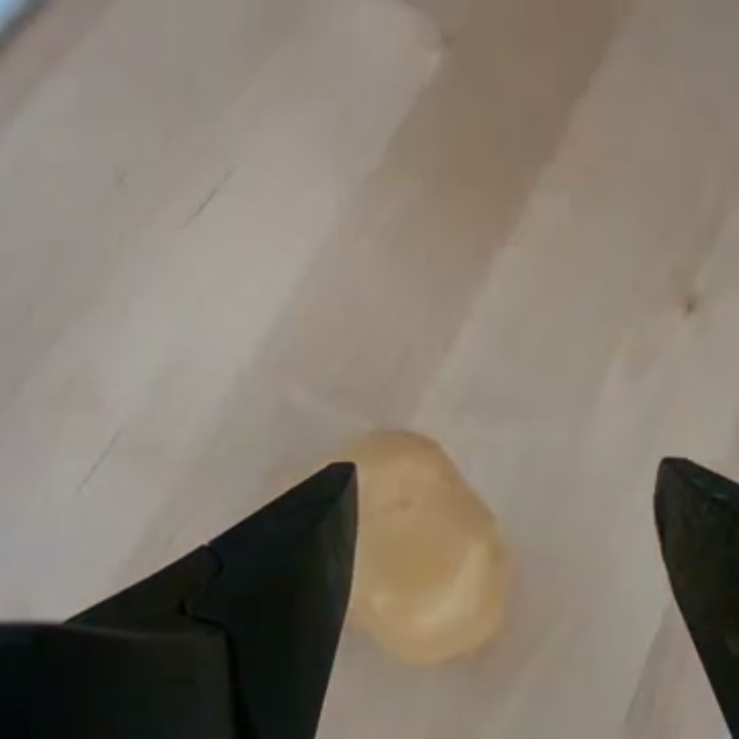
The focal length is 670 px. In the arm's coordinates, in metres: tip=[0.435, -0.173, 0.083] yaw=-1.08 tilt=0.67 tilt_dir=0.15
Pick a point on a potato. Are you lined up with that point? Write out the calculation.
Potato: pixel (423, 545)
Where the gripper would land, going straight down: (425, 514)
Error right in the image ≈ 0.000 m
Error up in the image ≈ -0.007 m
Image right, in the arm's axes = (cos(yaw), sin(yaw)) = (cos(-1.08), sin(-1.08)) = (0.471, -0.882)
Image up, in the arm's axes = (-sin(yaw), cos(yaw)) = (0.882, 0.471)
Move = error right × image right + error up × image up = 0.000 × (0.471, -0.882) + (-0.007) × (0.882, 0.471) = (-0.006, -0.003) m
Goal = tip + move = (0.435, -0.173) + (-0.006, -0.003) = (0.429, -0.176) m
Length of the move = √((-0.006)² + (-0.003)²) = 0.007 m
Lined up (within 0.02 m)? 0.007 < 0.02, so yes
